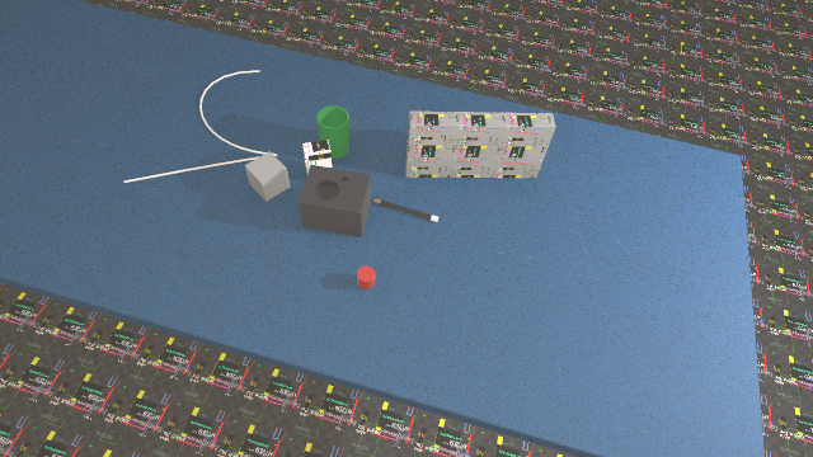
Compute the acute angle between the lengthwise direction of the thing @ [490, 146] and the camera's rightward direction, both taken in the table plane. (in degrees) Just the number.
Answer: 2
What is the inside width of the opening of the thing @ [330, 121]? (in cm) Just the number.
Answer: 5.0
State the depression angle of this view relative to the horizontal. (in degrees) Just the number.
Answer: 56
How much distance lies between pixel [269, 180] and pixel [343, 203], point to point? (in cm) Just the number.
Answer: 14.7
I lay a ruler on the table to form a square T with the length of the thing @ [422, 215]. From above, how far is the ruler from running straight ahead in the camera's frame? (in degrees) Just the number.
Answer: 19
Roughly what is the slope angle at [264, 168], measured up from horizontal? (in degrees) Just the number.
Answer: 0
